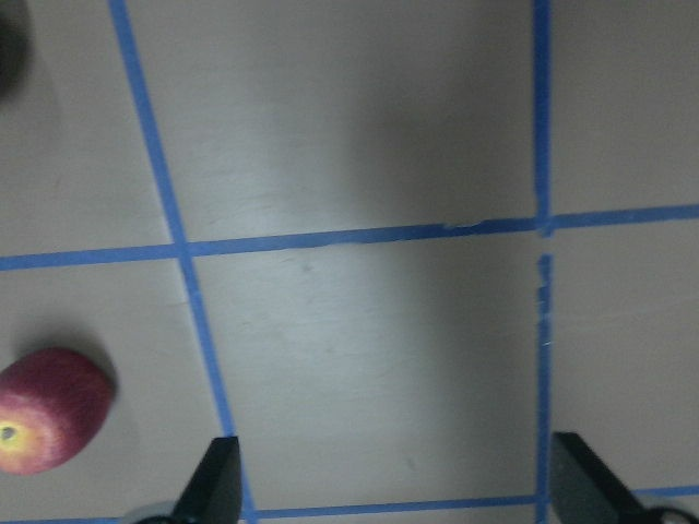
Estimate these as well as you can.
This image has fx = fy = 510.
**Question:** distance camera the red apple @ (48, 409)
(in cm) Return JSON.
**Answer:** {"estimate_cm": 32.1}

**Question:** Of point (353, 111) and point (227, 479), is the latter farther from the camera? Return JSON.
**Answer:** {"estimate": false}

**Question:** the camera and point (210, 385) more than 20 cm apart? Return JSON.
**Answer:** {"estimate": true}

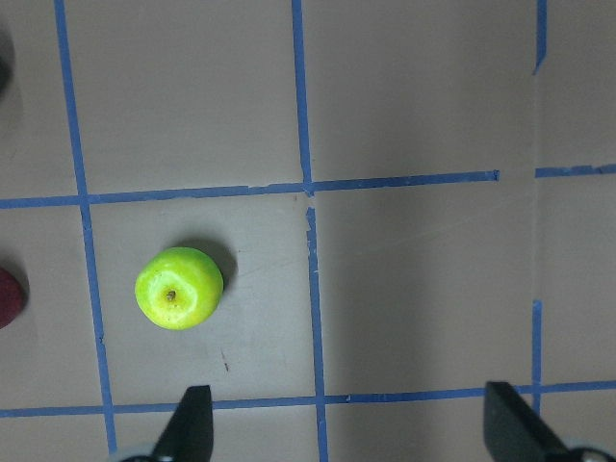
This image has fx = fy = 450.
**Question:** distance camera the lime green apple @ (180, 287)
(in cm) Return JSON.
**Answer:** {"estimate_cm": 42.1}

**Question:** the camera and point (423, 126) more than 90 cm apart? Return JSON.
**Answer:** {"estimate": false}

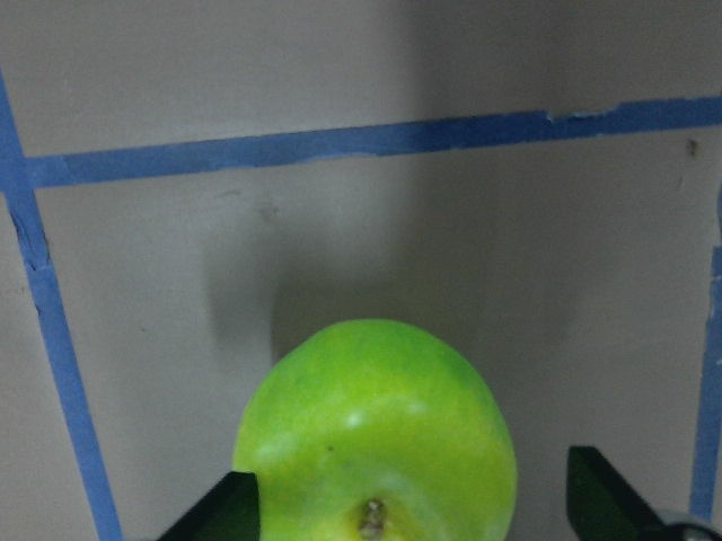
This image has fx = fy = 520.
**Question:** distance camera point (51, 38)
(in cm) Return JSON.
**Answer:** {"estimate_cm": 15.9}

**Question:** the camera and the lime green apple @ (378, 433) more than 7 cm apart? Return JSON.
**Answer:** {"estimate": true}

